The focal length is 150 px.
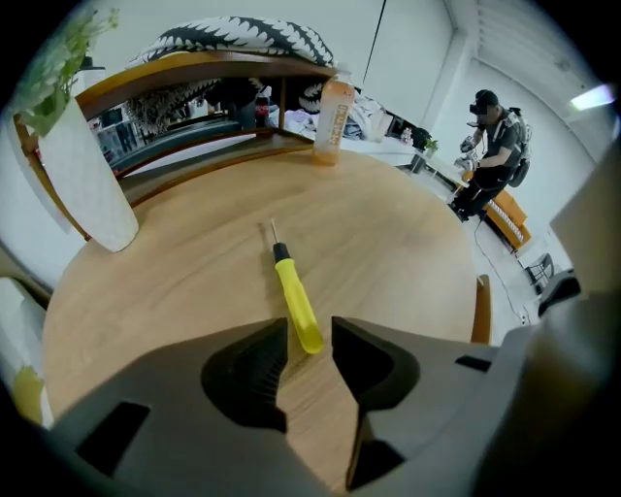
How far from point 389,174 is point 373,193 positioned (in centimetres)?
17.9

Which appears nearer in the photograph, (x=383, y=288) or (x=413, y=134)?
(x=383, y=288)

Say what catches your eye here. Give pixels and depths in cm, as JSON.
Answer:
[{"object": "oval wooden tabletop", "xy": [388, 244], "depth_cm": 19.6}, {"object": "yellow-handled screwdriver", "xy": [293, 300], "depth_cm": 11.6}]

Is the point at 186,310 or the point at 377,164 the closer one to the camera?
the point at 186,310

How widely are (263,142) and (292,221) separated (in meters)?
0.434

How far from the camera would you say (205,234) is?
158 mm

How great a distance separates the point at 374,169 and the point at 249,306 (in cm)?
44.0

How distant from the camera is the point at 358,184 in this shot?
289 millimetres

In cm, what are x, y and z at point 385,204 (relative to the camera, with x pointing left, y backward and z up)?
(-14.4, -26.1, 8.5)

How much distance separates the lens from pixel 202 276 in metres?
0.128

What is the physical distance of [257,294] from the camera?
0.128 metres

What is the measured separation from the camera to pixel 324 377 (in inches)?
3.75

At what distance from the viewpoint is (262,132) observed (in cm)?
49.6

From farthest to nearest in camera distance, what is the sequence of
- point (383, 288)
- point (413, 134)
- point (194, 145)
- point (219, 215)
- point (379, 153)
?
point (413, 134) > point (379, 153) > point (194, 145) > point (219, 215) > point (383, 288)

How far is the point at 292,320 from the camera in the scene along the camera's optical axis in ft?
0.392

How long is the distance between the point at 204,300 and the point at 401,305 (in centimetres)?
20.1

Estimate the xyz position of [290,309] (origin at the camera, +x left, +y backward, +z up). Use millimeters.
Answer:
(17, -114, -50)

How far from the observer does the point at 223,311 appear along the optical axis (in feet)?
0.372
